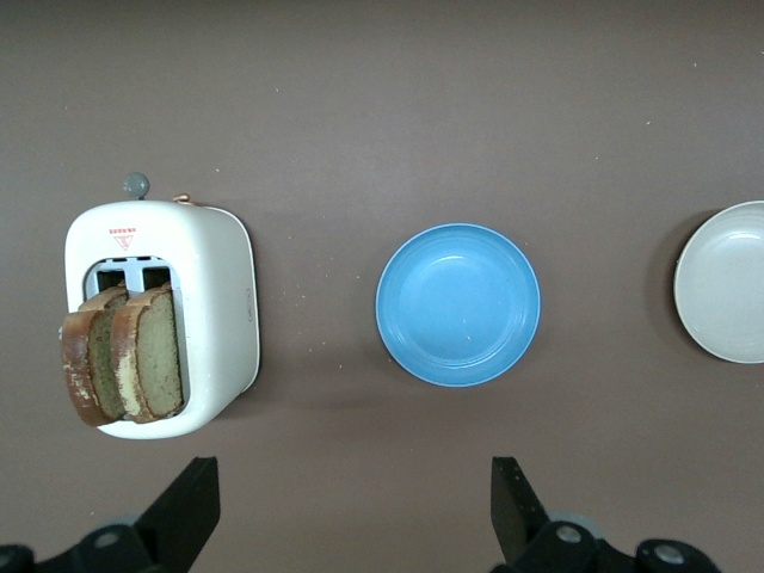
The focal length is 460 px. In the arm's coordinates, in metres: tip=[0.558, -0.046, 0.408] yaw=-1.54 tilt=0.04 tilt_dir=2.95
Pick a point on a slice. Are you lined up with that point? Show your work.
Slice: pixel (145, 340)
Where the gripper would land: (380, 302)
Error right in the image ≈ -0.187 m
Error up in the image ≈ 0.001 m
Image right, in the arm's axes = (cos(yaw), sin(yaw)) = (cos(-1.54), sin(-1.54)) = (0.031, -1.000)
Image up, in the arm's axes = (-sin(yaw), cos(yaw)) = (1.000, 0.031)
Move = error right × image right + error up × image up = -0.187 × (0.031, -1.000) + 0.001 × (1.000, 0.031) = (-0.005, 0.187) m
Target = tip + move = (0.558, -0.046) + (-0.005, 0.187) = (0.553, 0.141) m
Distance to move = √((-0.005)² + 0.187²) = 0.187 m
Lined up (within 0.02 m)? 0.187 ≥ 0.02, so no
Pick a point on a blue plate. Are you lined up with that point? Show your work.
Blue plate: pixel (457, 293)
Where the gripper would land: (380, 302)
Error right in the image ≈ 0.095 m
Error up in the image ≈ 0.007 m
Image right, in the arm's axes = (cos(yaw), sin(yaw)) = (cos(-1.54), sin(-1.54)) = (0.031, -1.000)
Image up, in the arm's axes = (-sin(yaw), cos(yaw)) = (1.000, 0.031)
Move = error right × image right + error up × image up = 0.095 × (0.031, -1.000) + 0.007 × (1.000, 0.031) = (0.010, -0.095) m
Target = tip + move = (0.558, -0.046) + (0.010, -0.095) = (0.568, -0.141) m
Distance to move = √(0.010² + (-0.095)²) = 0.096 m
Lined up (within 0.02 m)? 0.096 ≥ 0.02, so no
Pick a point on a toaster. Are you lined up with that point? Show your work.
Toaster: pixel (141, 244)
Where the gripper would land: (380, 302)
Error right in the image ≈ -0.209 m
Error up in the image ≈ 0.078 m
Image right, in the arm's axes = (cos(yaw), sin(yaw)) = (cos(-1.54), sin(-1.54)) = (0.031, -1.000)
Image up, in the arm's axes = (-sin(yaw), cos(yaw)) = (1.000, 0.031)
Move = error right × image right + error up × image up = -0.209 × (0.031, -1.000) + 0.078 × (1.000, 0.031) = (0.072, 0.211) m
Target = tip + move = (0.558, -0.046) + (0.072, 0.211) = (0.630, 0.165) m
Distance to move = √(0.072² + 0.211²) = 0.223 m
Lined up (within 0.02 m)? 0.223 ≥ 0.02, so no
